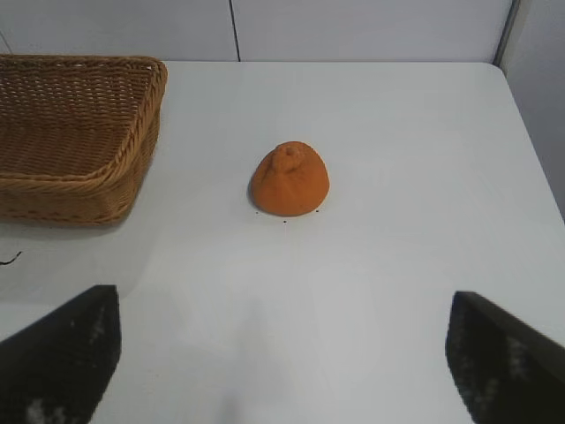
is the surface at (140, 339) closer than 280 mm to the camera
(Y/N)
N
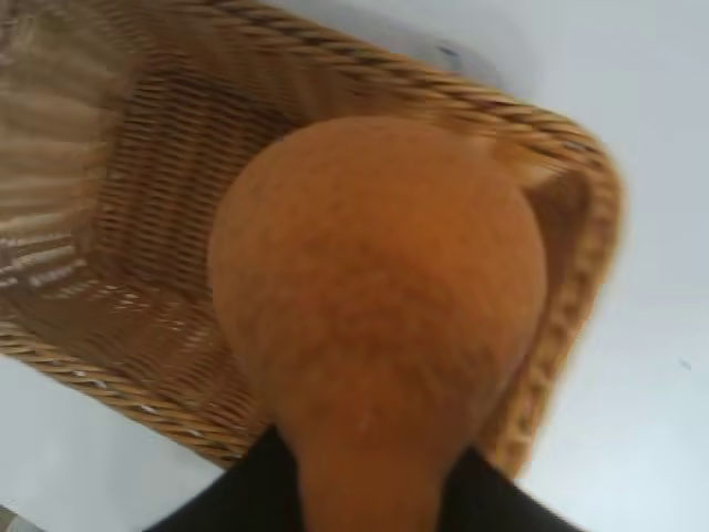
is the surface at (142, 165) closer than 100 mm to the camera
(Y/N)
N
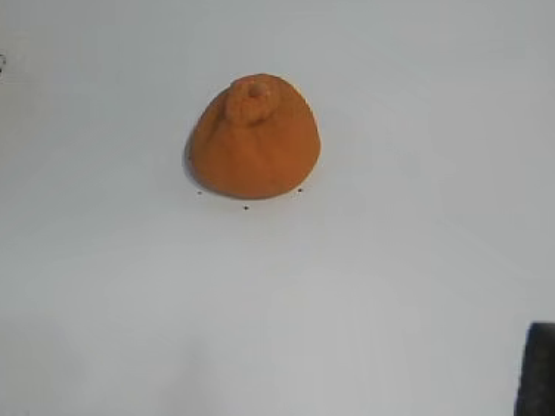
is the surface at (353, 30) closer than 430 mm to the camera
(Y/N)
N
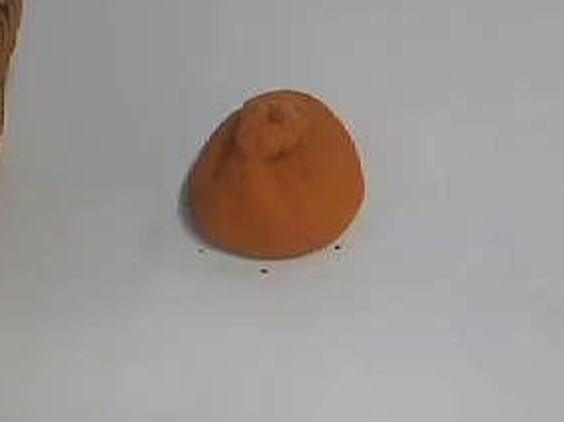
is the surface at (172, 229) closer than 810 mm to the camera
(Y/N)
Y
